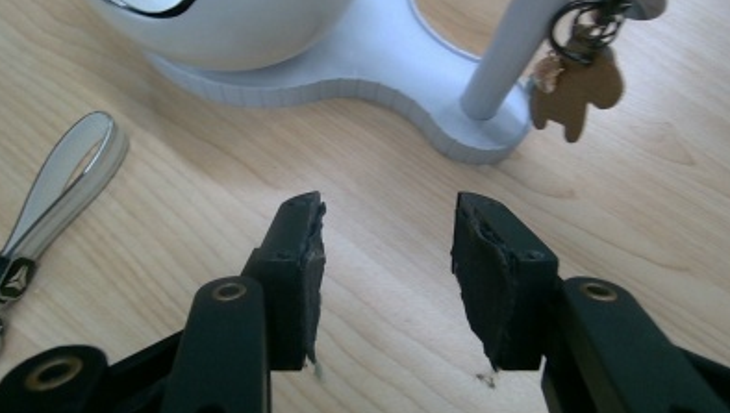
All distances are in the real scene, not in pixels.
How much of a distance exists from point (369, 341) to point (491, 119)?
12.6 cm

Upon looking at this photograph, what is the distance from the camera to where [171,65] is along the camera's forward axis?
0.663 feet

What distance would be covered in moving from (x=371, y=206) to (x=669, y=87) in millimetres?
200

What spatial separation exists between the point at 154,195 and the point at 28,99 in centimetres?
9.0

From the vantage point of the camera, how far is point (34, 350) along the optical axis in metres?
0.163

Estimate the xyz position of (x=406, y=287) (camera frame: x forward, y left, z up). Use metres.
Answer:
(0.186, -0.019, -0.037)

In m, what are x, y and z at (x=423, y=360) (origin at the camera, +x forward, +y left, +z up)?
(0.175, -0.025, -0.067)

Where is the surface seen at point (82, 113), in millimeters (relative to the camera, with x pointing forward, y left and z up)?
(203, 146, 48)

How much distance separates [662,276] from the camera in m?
0.200

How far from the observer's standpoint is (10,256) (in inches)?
6.33

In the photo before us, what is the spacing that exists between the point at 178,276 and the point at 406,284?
0.338 feet

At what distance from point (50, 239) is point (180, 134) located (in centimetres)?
7.5

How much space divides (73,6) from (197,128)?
0.114 meters

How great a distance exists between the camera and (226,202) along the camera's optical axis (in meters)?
0.193

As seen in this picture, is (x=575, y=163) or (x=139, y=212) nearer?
(x=139, y=212)

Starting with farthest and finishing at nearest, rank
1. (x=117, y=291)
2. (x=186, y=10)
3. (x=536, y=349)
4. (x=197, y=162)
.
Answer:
(x=197, y=162)
(x=117, y=291)
(x=186, y=10)
(x=536, y=349)

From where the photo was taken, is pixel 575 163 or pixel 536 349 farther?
pixel 575 163

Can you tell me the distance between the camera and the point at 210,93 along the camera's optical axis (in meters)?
0.208

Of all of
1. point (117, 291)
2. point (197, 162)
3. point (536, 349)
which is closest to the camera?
point (536, 349)

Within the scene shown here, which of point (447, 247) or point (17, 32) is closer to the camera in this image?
point (447, 247)

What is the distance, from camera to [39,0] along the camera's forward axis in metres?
0.226

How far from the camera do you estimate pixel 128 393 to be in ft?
0.196

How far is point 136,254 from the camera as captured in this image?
0.180 m
